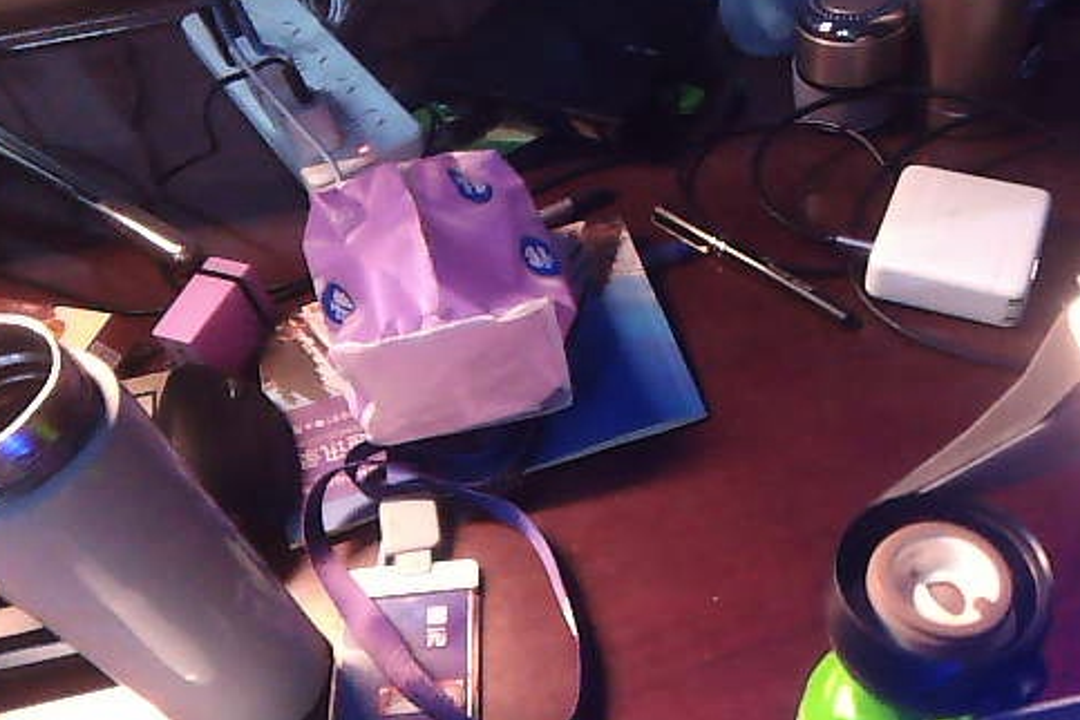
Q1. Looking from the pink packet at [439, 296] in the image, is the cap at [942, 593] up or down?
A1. down

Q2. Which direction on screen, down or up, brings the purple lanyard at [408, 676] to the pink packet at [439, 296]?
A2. up

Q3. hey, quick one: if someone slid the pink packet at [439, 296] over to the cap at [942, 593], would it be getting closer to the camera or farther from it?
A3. closer

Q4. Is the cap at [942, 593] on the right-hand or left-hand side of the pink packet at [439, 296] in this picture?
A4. right

